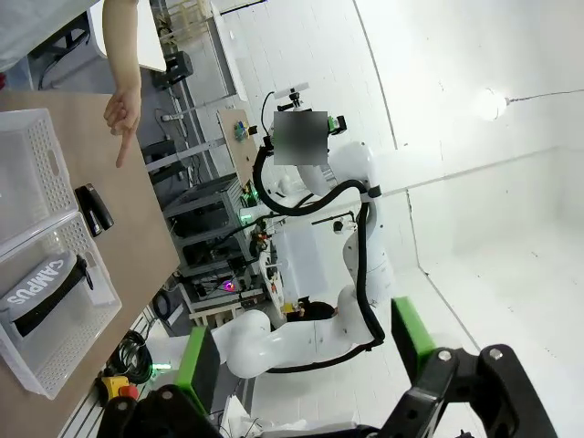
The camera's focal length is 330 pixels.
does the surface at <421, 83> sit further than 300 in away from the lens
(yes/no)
No.

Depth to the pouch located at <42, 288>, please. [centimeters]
Approximately 41.9 cm.

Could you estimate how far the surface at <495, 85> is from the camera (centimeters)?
About 377.8 cm.

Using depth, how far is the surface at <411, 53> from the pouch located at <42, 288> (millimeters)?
About 4481 mm.

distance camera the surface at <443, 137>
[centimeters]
Roughly 410.2 cm.

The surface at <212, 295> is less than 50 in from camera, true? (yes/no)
No.

